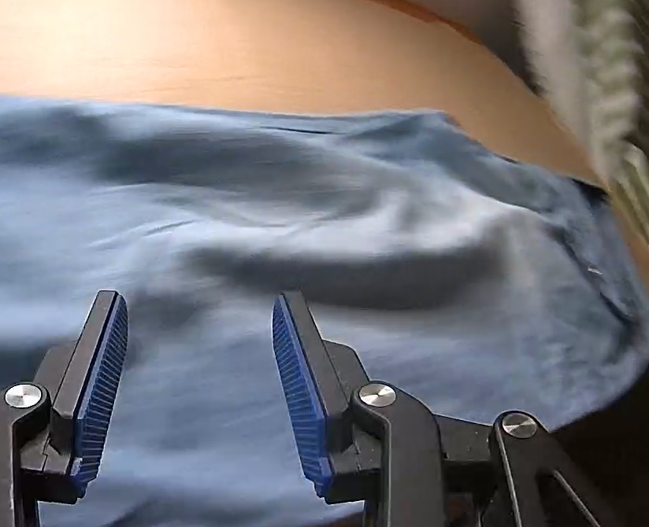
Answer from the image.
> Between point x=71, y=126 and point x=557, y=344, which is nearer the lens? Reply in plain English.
That's point x=71, y=126.
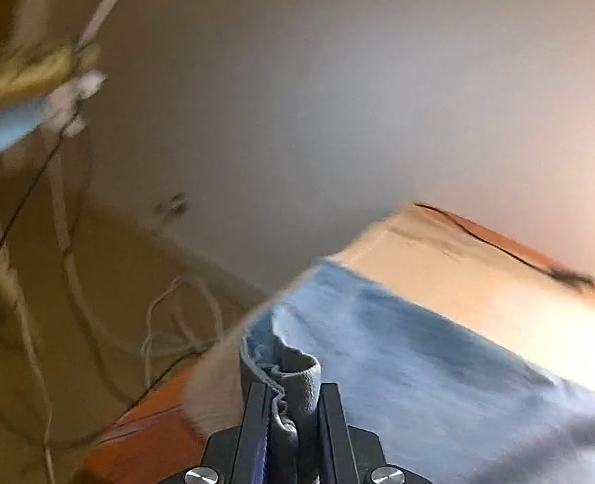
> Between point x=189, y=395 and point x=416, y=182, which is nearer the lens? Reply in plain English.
That's point x=189, y=395.
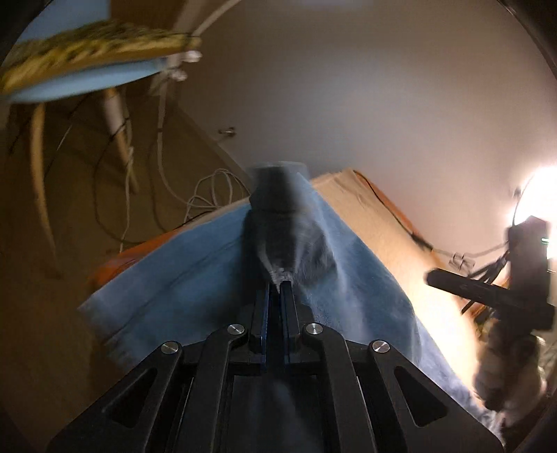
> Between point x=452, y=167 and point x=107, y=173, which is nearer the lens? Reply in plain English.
That's point x=452, y=167.
